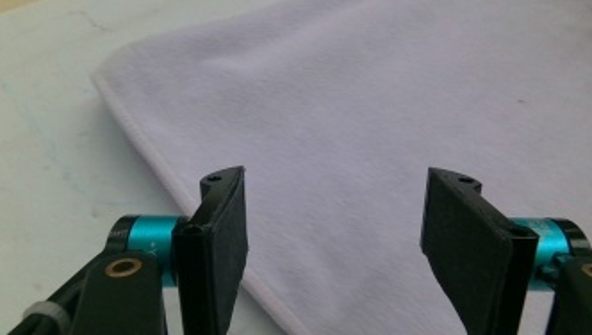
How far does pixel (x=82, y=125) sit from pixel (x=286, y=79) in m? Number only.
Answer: 0.123
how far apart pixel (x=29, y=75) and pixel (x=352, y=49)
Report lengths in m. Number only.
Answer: 0.209
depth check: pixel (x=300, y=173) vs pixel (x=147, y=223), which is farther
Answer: pixel (x=300, y=173)
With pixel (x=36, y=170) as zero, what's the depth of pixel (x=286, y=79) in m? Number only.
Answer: 0.048
